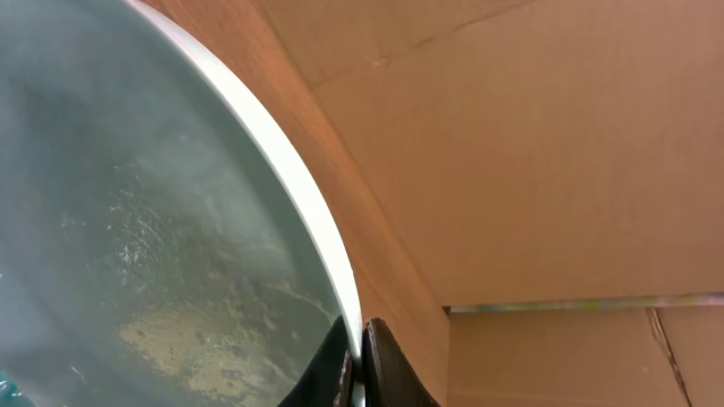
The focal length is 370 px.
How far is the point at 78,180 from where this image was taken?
0.439 ft

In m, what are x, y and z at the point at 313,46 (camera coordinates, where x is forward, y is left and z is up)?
(0.527, 0.064, 0.224)

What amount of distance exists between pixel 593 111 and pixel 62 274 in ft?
1.946

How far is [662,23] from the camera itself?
418 mm

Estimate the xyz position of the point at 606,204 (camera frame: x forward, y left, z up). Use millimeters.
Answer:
(608, -415, -3)

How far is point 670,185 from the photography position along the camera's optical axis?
559mm

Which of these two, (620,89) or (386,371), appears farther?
(620,89)

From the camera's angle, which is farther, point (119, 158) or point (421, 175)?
point (421, 175)

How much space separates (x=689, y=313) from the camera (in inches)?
28.55

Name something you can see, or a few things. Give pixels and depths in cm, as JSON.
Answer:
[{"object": "round light blue plastic plate", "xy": [135, 215], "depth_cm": 13.4}]

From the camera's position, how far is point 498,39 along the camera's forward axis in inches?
18.37

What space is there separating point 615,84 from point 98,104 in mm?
564

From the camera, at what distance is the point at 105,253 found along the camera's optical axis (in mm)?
142

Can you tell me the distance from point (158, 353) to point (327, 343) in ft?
0.358

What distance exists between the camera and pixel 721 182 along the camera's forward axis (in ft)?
1.756

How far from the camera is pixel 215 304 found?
0.446 ft

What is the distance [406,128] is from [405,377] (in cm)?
55.1

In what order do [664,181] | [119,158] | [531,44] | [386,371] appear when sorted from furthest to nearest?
1. [664,181]
2. [531,44]
3. [119,158]
4. [386,371]
